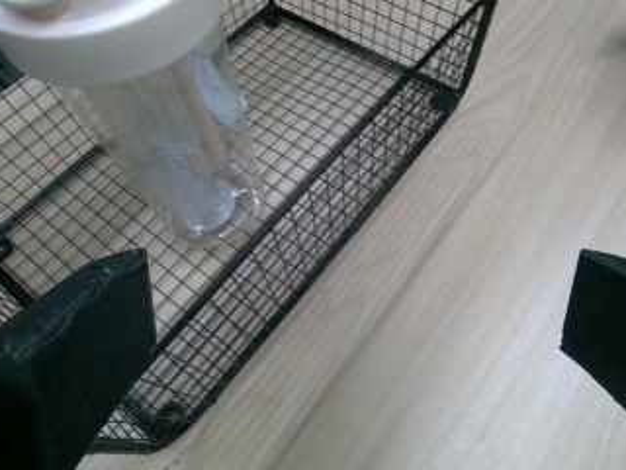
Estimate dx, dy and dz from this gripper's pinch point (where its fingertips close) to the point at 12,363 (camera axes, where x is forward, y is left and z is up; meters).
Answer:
(-0.061, 0.049, -0.008)

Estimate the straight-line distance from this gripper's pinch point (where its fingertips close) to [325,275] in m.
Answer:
0.17

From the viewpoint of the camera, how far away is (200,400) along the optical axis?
251 mm

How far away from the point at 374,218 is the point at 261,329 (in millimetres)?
110

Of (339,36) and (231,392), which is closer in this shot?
(231,392)

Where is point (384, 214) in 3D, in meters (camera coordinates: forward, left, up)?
(0.303, -0.051, 0.015)

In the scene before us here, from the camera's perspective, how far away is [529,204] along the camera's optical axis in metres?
0.30

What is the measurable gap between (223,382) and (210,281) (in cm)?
6.7

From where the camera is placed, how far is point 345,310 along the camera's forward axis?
0.27 metres

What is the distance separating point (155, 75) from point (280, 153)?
0.581ft

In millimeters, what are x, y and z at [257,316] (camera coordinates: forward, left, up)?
(274, 36, -52)

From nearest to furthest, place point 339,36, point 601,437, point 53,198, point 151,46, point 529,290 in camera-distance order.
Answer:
point 151,46, point 601,437, point 529,290, point 53,198, point 339,36

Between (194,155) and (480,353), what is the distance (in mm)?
198

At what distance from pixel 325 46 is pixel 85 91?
0.891 ft

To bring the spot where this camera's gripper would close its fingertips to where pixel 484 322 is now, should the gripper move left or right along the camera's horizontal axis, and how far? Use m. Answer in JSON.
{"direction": "right", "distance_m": 0.095}

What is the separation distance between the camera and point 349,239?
29.3 centimetres

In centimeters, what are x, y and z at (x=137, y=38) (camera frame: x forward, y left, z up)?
(13.8, 5.7, 6.4)

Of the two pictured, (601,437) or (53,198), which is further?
(53,198)

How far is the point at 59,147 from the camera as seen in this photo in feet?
1.14

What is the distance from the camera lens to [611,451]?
0.22 meters

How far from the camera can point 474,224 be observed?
0.962ft

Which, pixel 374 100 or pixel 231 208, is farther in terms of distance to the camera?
pixel 374 100

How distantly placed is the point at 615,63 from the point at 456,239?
8.83 inches

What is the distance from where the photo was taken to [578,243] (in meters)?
0.28

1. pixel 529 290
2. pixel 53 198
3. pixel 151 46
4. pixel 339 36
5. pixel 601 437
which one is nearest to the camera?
pixel 151 46

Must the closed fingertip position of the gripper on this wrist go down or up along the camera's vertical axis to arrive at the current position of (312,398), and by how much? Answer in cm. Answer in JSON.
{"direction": "down", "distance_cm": 8.9}

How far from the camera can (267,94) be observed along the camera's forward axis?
360 millimetres
